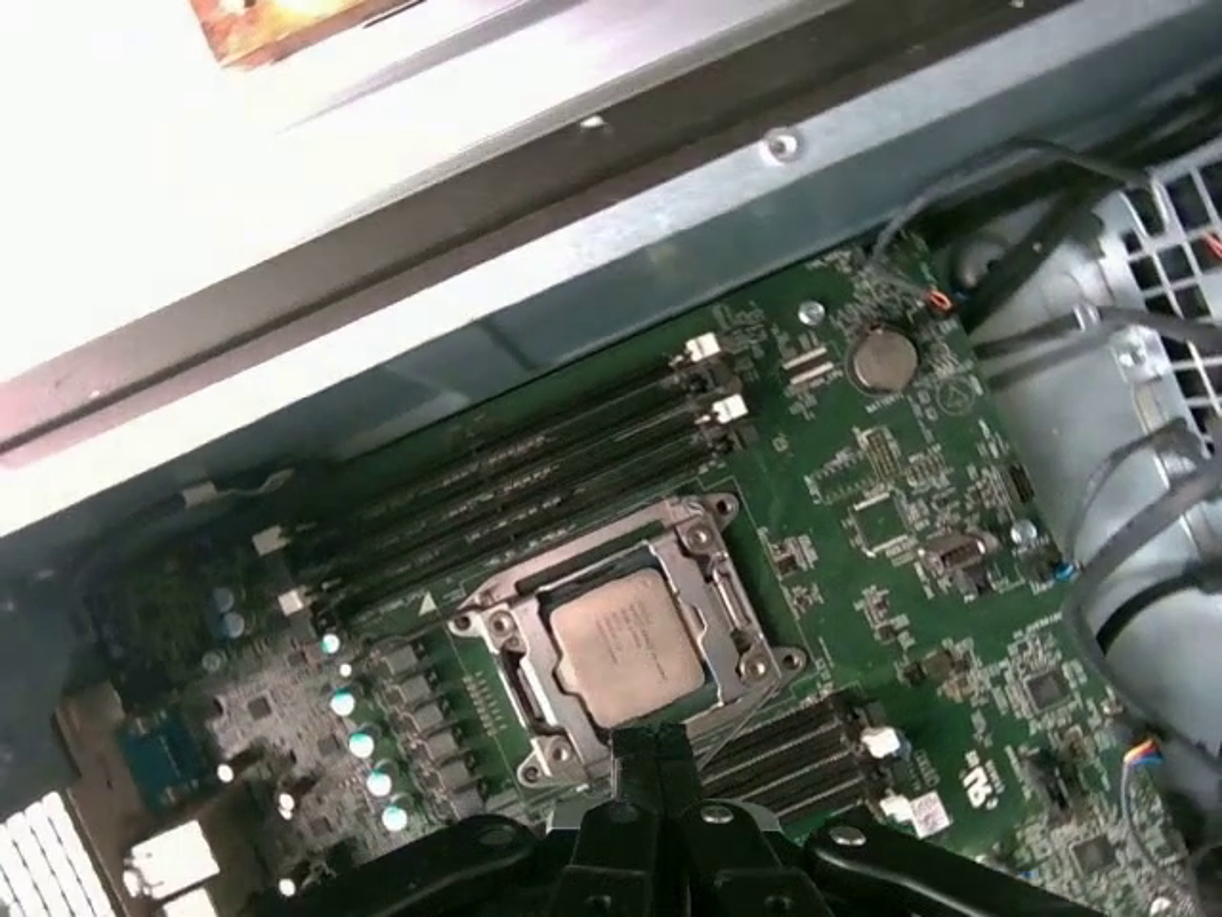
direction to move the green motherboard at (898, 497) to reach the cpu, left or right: left
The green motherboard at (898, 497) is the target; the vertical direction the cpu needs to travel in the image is up.
